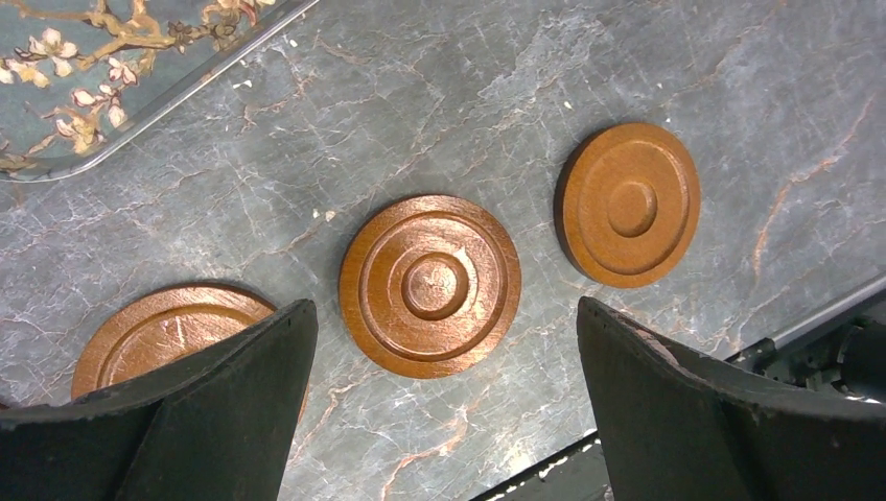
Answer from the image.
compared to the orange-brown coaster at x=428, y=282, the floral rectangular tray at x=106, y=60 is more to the left in this shot.
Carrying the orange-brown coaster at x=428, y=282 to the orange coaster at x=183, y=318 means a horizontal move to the left in the frame.
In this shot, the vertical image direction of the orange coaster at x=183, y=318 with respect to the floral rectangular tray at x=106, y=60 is down.
